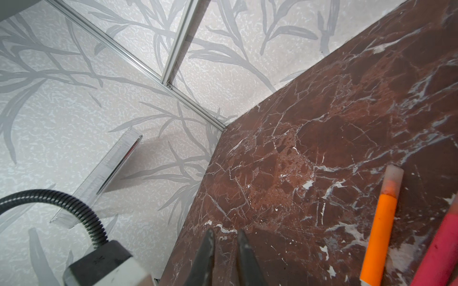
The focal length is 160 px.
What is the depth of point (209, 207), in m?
0.571
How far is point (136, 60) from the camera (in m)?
0.783
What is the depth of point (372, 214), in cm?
20.2
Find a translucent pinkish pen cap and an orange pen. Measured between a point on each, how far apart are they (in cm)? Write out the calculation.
Translucent pinkish pen cap: pixel (393, 173), depth ≈ 19.5 cm
Orange pen: pixel (371, 275), depth ≈ 16.7 cm
Offset in the image plane ≈ 10.9 cm
Depth offset = 19.5 - 16.7 = 2.8 cm
Straight-line distance = √(offset in the image plane² + depth offset²) = √(10.9² + 2.8²) = 11.3 cm
